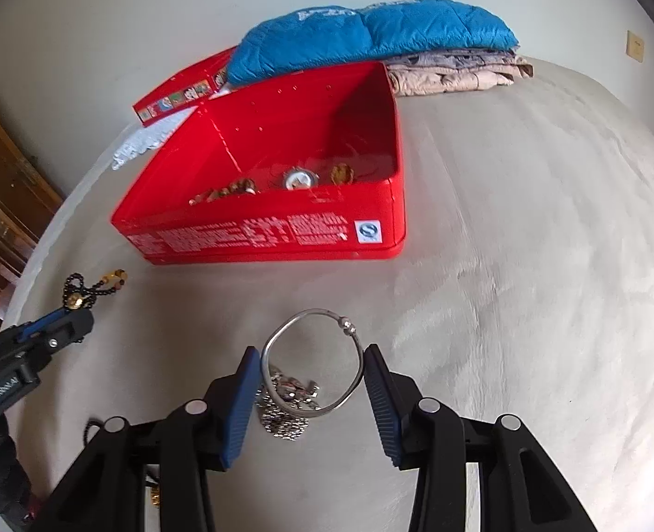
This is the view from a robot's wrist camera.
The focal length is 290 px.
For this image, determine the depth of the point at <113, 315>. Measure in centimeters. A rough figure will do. Approx. 23 centimeters
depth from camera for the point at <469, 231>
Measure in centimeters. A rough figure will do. Approx. 19 centimeters
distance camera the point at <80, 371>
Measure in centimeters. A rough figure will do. Approx. 20 centimeters
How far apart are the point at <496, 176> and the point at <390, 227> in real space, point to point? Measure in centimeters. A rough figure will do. Approx. 14 centimeters
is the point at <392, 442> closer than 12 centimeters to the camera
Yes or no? Yes
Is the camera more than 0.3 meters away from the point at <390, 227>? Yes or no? No
